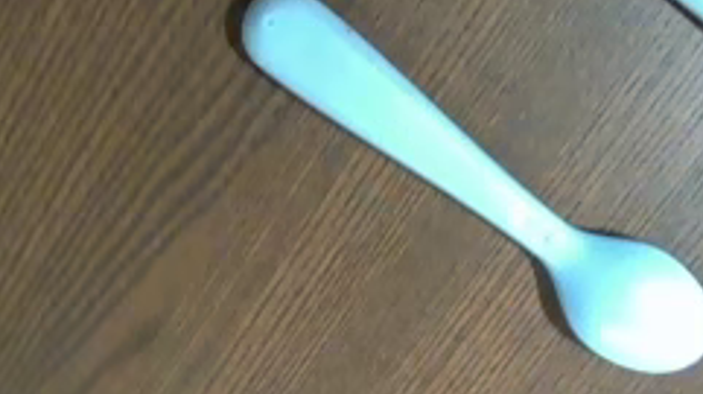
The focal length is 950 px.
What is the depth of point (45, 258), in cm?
26.6
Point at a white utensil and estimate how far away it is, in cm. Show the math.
Location: (634, 302)
Edges: (242, 21), (701, 353)
Size in pixels = √((701 - 242)² + (353 - 21)²) = 566 px
True size ≈ 15.6 cm
Depth = focal length × true size / size in pixels = 950 × 15.6 / 566 = 26.2 cm
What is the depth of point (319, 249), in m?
0.26
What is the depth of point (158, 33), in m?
0.24
